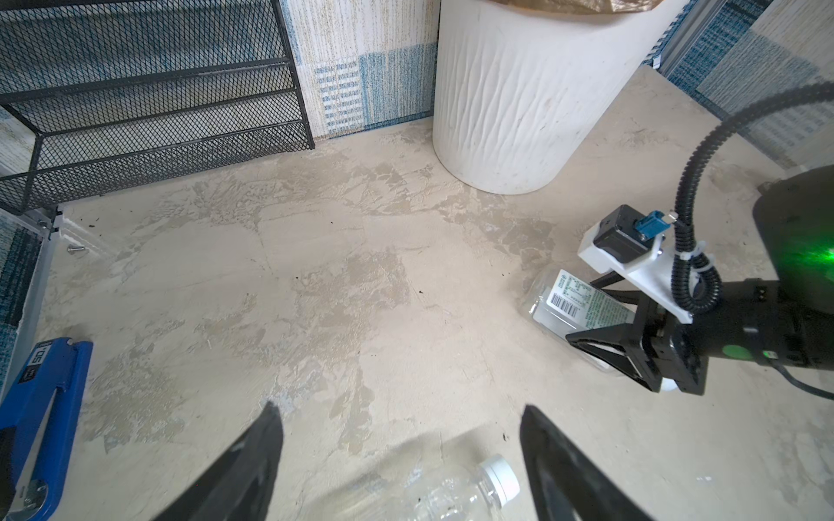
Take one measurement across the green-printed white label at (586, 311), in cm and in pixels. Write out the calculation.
Actual span ≈ 4.5 cm
Edge pixels: (579, 326), (599, 290)
Span in the image = √((599 − 579)² + (326 − 290)²) = 41 px
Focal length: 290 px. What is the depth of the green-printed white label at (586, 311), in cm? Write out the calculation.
Depth = focal length × actual span ÷ span in the image = 290 × 4.5 ÷ 41 = 31.8 cm
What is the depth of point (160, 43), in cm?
34.8
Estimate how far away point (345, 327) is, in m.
0.343
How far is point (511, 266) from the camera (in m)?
0.388
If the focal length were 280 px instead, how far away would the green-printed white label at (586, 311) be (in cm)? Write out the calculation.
Depth = focal length × actual span ÷ span in the image = 280 × 4.5 ÷ 41 = 30.7 cm
